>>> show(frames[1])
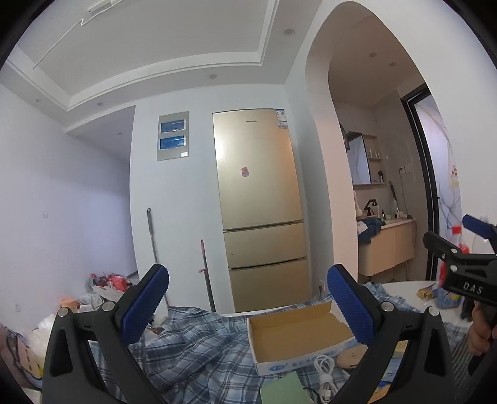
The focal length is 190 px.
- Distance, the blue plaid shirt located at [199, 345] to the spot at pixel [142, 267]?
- 1.59 meters
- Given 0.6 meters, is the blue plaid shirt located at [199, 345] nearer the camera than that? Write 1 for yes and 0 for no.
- 1
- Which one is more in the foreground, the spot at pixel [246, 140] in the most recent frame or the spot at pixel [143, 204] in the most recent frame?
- The spot at pixel [246, 140] in the most recent frame
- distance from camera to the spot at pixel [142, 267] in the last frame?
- 1.60 meters
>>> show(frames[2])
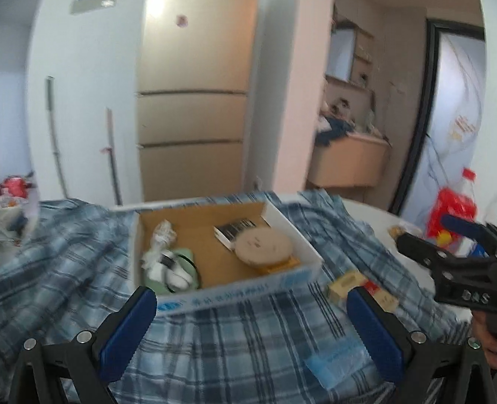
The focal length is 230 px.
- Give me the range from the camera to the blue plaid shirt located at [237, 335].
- 0.22 meters
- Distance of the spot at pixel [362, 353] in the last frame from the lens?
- 0.17 meters
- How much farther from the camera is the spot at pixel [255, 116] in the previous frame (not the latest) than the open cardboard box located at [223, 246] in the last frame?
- 0.88 meters
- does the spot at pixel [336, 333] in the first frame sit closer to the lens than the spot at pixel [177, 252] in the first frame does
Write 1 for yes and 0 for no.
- 1
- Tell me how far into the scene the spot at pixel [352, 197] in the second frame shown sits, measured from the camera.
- 2.29 meters
